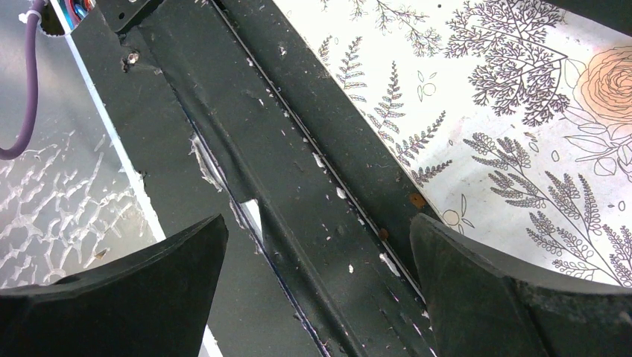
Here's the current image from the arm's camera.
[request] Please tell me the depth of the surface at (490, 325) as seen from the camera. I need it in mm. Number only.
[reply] 80
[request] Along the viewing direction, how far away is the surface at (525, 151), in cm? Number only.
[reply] 16
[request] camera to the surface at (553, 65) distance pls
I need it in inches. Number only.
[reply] 6
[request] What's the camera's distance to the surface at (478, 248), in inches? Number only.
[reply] 4
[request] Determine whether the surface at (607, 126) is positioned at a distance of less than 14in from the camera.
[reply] yes
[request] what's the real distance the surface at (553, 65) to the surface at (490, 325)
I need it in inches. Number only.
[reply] 6
